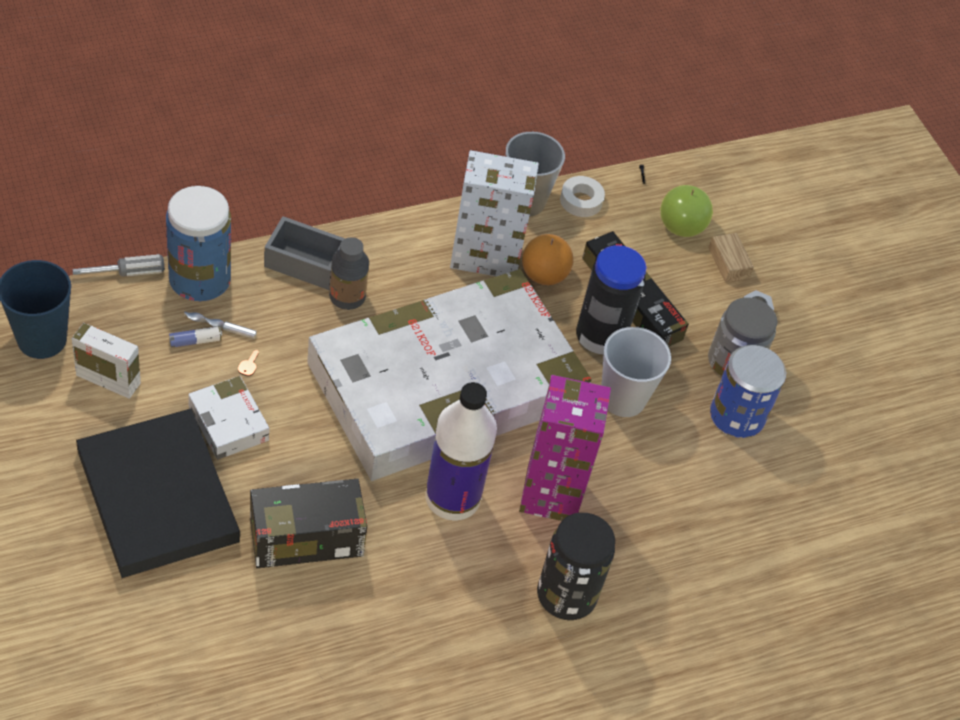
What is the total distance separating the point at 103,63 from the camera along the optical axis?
3.428 meters

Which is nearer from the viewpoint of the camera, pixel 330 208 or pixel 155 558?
pixel 155 558

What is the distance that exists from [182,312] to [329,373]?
0.777 feet

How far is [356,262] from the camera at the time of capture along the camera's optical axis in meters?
2.143

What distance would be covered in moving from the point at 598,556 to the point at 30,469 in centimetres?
69.2

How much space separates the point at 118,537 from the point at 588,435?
1.824 ft

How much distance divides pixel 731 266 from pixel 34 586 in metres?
1.017

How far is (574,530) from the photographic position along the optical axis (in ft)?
6.177

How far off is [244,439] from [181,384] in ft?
0.422

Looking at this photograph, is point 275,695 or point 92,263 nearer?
point 275,695

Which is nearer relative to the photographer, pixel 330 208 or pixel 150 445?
pixel 150 445

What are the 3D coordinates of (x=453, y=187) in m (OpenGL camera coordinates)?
(-0.053, 0.345, -3.339)

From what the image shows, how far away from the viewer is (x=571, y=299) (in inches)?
89.02

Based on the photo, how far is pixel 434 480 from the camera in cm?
198.7

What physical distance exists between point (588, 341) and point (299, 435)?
1.323 feet

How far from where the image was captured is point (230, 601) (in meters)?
1.929

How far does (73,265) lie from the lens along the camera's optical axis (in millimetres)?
3107

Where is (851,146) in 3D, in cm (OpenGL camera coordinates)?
(55.8, 32.1, -250.4)

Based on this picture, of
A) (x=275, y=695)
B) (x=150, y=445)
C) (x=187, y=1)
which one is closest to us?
(x=275, y=695)

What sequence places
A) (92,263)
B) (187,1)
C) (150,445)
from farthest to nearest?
(187,1)
(92,263)
(150,445)

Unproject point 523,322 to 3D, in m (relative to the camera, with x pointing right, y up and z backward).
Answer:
(0.056, 0.048, -2.155)

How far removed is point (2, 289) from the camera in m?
2.039

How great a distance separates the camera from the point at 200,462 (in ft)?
6.574
